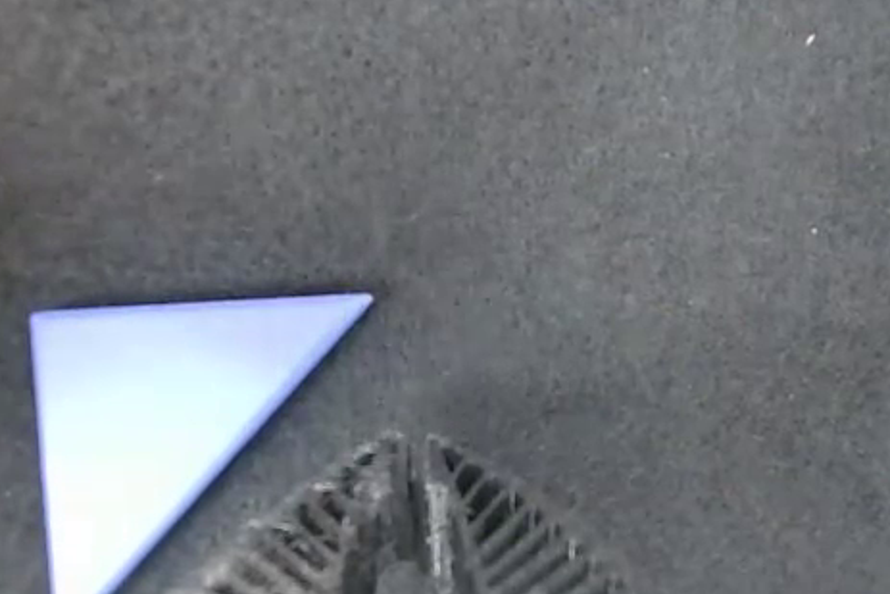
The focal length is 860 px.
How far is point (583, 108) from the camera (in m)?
0.144
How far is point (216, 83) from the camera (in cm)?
13.5
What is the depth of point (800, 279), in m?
0.151
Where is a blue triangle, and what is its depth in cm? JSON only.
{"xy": [152, 393], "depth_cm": 13.0}
